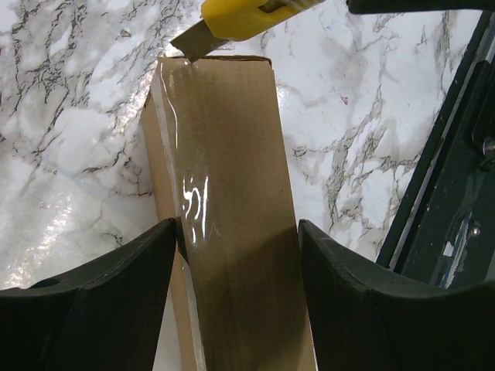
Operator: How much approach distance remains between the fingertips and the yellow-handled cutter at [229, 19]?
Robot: 1.2 cm
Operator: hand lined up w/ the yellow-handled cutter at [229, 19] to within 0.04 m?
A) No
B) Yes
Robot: A
